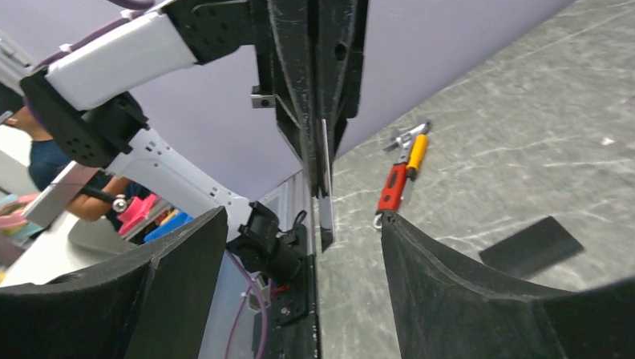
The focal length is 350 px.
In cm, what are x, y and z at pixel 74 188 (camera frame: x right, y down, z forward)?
(-67.2, 2.5, 94.9)

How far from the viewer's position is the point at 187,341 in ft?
0.345

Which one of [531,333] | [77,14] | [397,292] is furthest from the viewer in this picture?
[77,14]

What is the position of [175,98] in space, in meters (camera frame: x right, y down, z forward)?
(-0.298, -0.170, 0.721)

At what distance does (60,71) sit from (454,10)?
0.640 meters

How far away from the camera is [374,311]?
0.464m

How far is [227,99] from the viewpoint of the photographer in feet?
2.409

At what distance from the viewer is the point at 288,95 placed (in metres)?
0.226

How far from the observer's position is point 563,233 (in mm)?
375

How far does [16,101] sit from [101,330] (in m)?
0.969

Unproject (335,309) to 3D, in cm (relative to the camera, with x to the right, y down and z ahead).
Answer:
(2.6, 19.0, 50.9)

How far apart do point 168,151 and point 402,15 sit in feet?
1.610

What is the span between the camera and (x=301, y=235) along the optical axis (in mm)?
665

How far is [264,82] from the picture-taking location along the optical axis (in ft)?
0.803

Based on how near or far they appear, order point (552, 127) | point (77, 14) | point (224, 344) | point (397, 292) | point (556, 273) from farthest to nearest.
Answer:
point (77, 14)
point (224, 344)
point (552, 127)
point (556, 273)
point (397, 292)

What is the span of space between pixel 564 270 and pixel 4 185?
358.3 centimetres

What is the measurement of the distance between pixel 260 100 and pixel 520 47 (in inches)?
23.57

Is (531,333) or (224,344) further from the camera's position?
(224,344)

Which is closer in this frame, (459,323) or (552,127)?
(459,323)

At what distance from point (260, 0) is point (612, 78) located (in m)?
0.507

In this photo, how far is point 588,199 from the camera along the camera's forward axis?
38.2cm

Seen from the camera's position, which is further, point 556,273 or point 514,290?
point 556,273

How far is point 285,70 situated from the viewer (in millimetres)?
196
